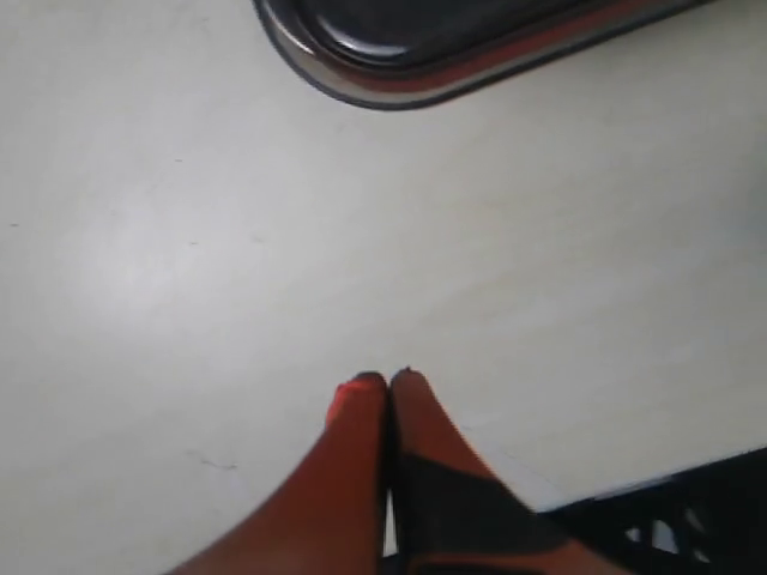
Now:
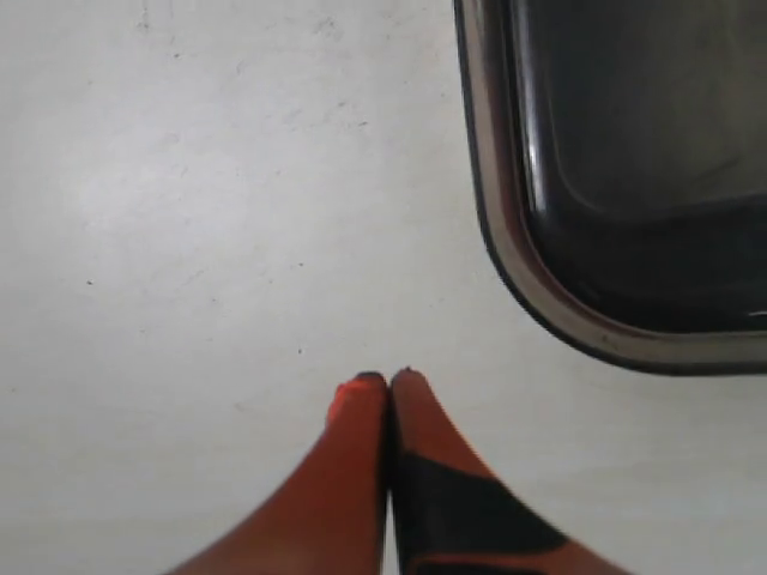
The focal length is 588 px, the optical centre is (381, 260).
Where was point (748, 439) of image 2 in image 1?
[589, 223]
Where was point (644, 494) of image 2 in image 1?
[515, 301]
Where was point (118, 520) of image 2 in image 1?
[81, 447]
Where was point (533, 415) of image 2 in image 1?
[402, 249]
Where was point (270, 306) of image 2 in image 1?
[163, 205]
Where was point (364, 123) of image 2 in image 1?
[202, 21]
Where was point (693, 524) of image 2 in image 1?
[567, 320]
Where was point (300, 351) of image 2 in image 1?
[197, 242]
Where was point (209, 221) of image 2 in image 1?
[99, 141]
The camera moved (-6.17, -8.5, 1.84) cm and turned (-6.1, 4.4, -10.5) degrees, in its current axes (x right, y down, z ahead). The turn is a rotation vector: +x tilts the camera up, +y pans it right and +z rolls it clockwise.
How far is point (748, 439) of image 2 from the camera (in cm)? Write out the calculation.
Same point in image 1: (589, 223)
Lens distortion: small
With the camera's turn undone = (589, 223) rotated by (6.1, -4.4, 10.5) degrees = (550, 196)
Disparity in y = 196 - 439 = -243 px
Pixels from centre = 196 - 260 = -64 px
Depth = (focal length · move down - pixels from centre · move ahead) / disparity = (588 · (-8.5) - (-64) · 1.84) / (-243) = (-4998 - (-117.76)) / (-243) = -4880.24 / (-243) = 20.1 cm
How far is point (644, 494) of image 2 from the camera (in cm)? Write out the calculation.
Same point in image 1: (515, 301)
Lens distortion: small
With the camera's turn undone = (515, 301) rotated by (6.1, -4.4, 10.5) degrees = (464, 258)
Disparity in y = 258 - 494 = -236 px
Pixels from centre = 258 - 260 = -2 px
Depth = (focal length · move down - pixels from centre · move ahead) / disparity = (588 · (-8.5) - (-2) · 1.84) / (-236) = (-4998 - (-3.68)) / (-236) = -4994.32 / (-236) = 21.2 cm
